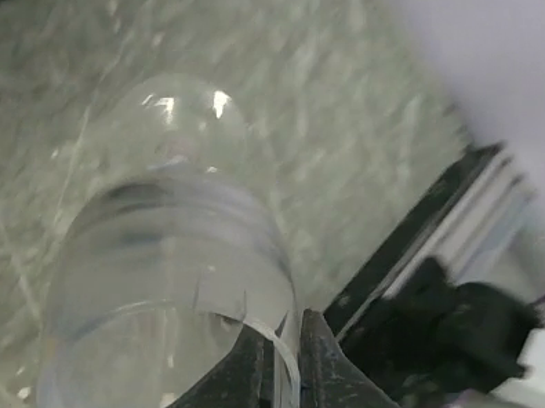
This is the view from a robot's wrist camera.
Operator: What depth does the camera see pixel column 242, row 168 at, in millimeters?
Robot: 474 mm.
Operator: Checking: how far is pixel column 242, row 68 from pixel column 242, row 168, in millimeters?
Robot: 90 mm.
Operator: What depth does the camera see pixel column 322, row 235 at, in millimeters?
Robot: 505 mm.
